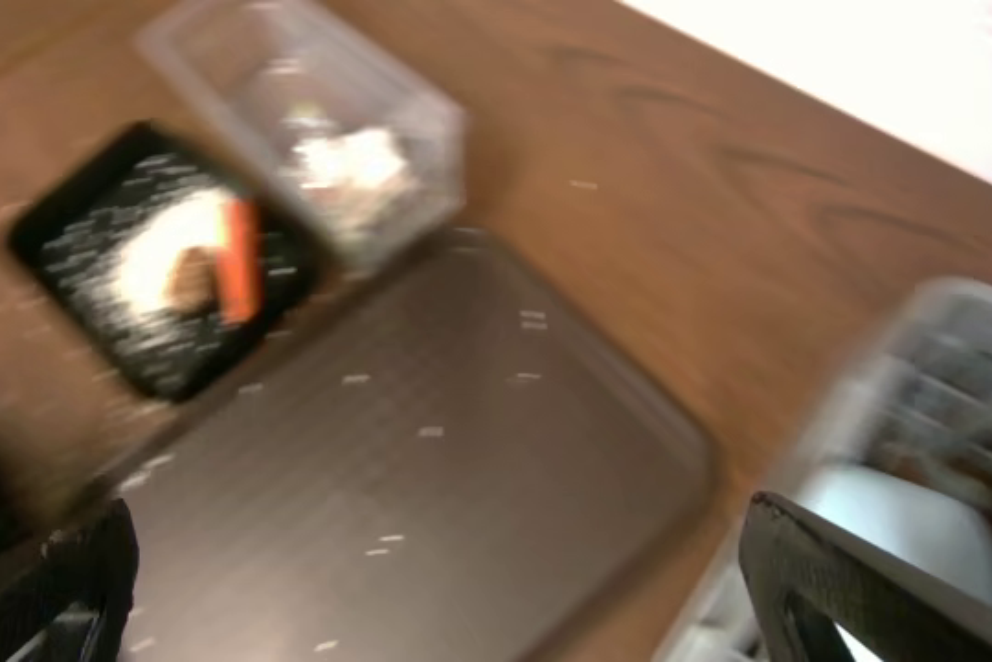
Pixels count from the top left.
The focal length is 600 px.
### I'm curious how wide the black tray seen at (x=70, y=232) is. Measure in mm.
roughly 193 millimeters

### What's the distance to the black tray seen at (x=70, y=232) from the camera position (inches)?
roughly 23.0 inches

